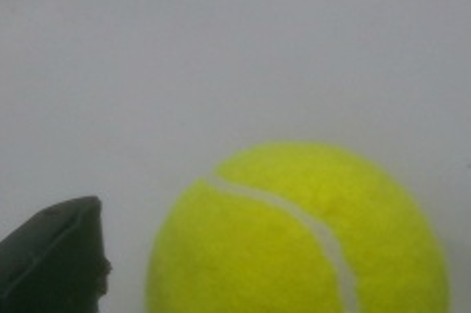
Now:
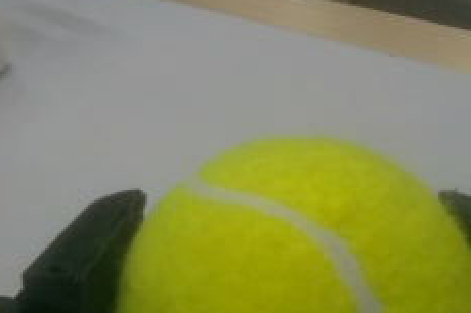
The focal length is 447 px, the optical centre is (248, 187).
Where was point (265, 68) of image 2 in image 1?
out of view
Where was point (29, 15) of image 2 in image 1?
out of view
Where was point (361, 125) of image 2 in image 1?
[372, 41]
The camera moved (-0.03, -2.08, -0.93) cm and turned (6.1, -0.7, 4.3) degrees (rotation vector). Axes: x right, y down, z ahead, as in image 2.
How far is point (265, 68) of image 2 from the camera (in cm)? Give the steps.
Same point in image 1: out of view, so can't triangulate
Estimated depth ≈ 28.3 cm
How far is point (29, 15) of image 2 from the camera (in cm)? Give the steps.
Same point in image 1: out of view, so can't triangulate
Estimated depth ≈ 36.2 cm
